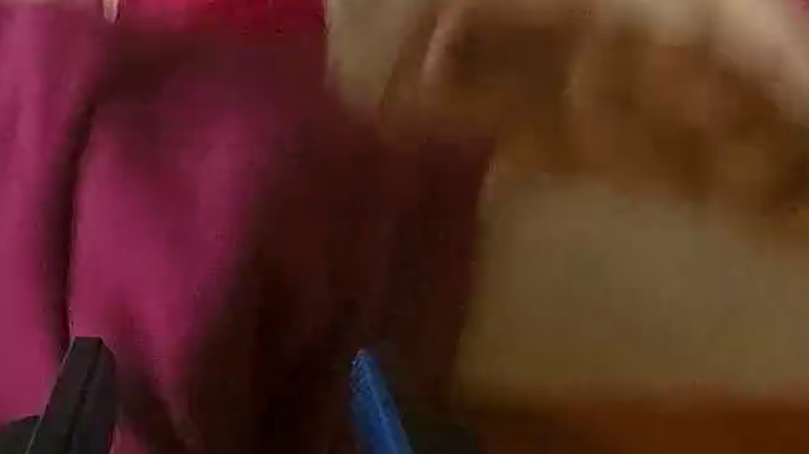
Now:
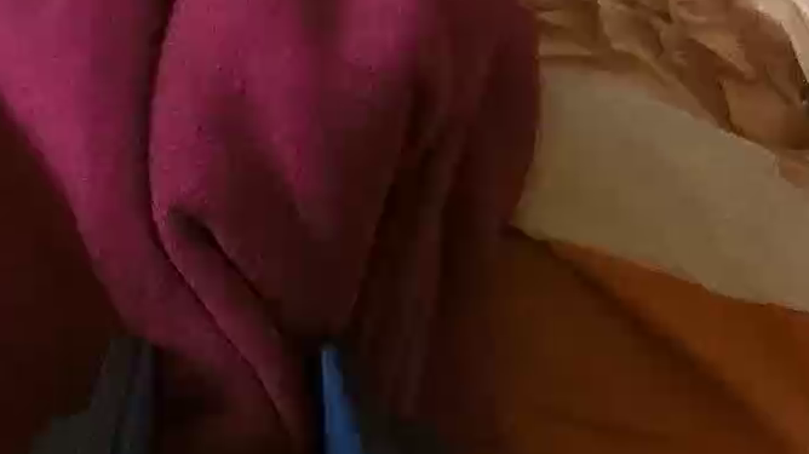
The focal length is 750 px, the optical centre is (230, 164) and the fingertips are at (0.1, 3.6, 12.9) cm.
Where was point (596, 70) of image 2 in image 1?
[559, 181]
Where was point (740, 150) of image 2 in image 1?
[720, 228]
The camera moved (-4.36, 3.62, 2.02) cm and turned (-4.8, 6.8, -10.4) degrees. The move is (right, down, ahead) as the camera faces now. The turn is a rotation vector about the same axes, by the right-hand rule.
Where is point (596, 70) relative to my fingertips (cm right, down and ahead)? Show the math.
In image 1: (559, 181)
Lens distortion: too large to triangulate
Depth ≈ 23.0 cm
Right of the camera ≈ 12.4 cm
Down from the camera ≈ -3.2 cm
Offset = (right, down, depth) − fingertips = (12.4, -3.2, 23.0) − (0.1, 3.6, 12.9) = (12.3, -6.8, 10.1) cm
Would closing now pinch that exact spot? no
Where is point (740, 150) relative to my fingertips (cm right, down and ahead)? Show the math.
In image 1: (720, 228)
Lens distortion: too large to triangulate
Depth ≈ 19.7 cm
Right of the camera ≈ 16.2 cm
Down from the camera ≈ -0.4 cm
Offset = (right, down, depth) − fingertips = (16.2, -0.4, 19.7) − (0.1, 3.6, 12.9) = (16.1, -4.0, 6.8) cm
Would closing now pinch that exact spot? no
